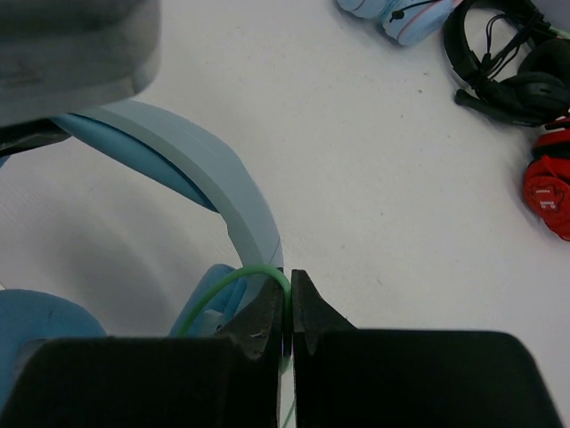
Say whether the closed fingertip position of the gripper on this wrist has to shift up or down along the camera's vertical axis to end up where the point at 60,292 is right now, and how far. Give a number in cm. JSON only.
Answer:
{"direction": "down", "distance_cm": 4.7}

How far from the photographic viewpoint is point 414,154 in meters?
0.440

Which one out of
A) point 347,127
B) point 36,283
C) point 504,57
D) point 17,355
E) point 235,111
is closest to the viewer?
point 17,355

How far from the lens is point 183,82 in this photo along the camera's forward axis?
0.371 metres

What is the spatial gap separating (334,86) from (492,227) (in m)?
0.278

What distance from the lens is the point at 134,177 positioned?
13.71 inches

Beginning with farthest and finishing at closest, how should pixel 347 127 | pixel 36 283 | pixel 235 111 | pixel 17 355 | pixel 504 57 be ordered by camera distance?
1. pixel 504 57
2. pixel 347 127
3. pixel 235 111
4. pixel 36 283
5. pixel 17 355

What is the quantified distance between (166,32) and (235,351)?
414mm

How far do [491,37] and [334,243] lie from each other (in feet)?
1.180

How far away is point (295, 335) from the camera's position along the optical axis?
7.7cm

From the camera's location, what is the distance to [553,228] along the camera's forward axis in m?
0.458

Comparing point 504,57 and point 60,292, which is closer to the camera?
point 60,292

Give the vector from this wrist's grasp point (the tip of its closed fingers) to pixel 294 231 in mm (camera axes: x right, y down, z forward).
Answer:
(7, -7, 239)

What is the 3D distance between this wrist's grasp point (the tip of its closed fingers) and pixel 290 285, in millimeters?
33

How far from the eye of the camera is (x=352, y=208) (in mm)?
410

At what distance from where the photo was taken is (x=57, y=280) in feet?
1.056

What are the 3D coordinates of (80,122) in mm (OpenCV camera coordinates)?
(-78, -35, 130)

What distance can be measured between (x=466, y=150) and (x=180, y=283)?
0.394 metres

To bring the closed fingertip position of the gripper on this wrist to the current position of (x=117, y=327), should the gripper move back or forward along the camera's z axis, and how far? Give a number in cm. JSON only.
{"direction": "forward", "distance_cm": 18.3}

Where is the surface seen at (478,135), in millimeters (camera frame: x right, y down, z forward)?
(256, -110, 471)

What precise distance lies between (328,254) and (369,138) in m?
0.150

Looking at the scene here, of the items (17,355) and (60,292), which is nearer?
(17,355)

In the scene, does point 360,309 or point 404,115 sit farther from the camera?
point 404,115

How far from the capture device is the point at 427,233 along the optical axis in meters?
0.434

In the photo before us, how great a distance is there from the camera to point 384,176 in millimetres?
425

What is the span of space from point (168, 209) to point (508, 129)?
1.523 ft

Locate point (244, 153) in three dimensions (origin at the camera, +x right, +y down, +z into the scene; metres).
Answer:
(-0.049, -0.068, 0.381)
